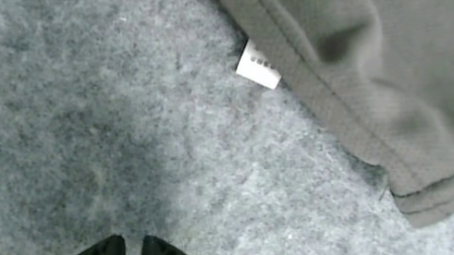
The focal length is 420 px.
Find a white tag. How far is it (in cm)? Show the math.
Location: (258, 64)
Opposite edges: (241, 56), (279, 74)
Apparent size = sqrt((279 - 241)**2 + (74 - 56)**2) = 42 px
Real size ~ 1.4 cm
Depth = focal length * real size / apparent size = 420 * 1.4 / 42 = 14.0 cm
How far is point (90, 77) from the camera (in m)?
0.132
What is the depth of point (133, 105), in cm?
13.3
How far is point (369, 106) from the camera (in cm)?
13.4
